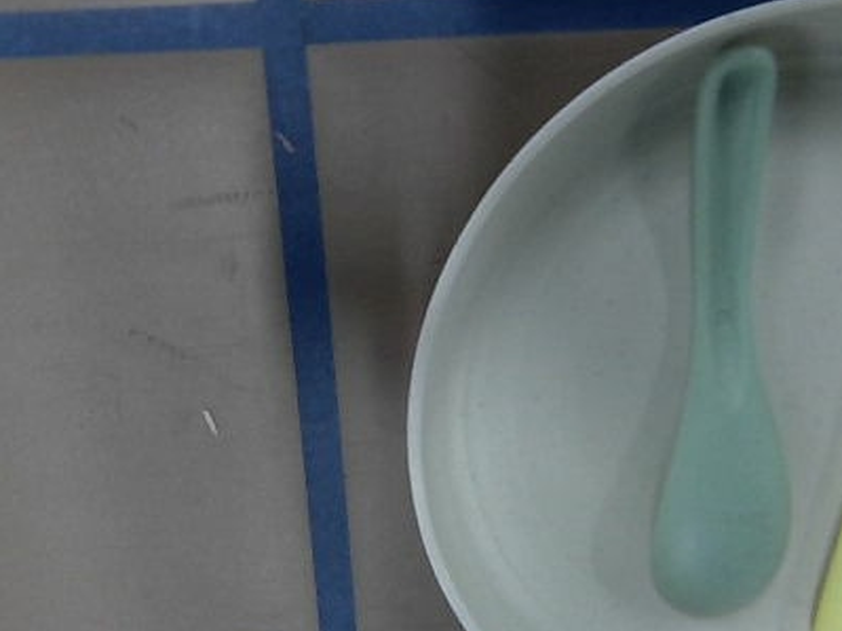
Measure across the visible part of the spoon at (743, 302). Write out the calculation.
Physical size ≈ 14.6 cm
Endpoints: (711, 613), (770, 52)
Size in pixels = √((770 - 711)² + (613 - 52)²) = 564 px
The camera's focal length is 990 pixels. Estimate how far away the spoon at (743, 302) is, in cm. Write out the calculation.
Depth = focal length × physical size / size in pixels = 990 × 14.6 / 564 = 25.6 cm
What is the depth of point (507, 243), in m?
0.246
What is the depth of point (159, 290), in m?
0.249
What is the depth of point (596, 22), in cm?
23.4
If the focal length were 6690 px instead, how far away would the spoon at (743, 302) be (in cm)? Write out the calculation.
Depth = focal length × physical size / size in pixels = 6690 × 14.6 / 564 = 173.2 cm
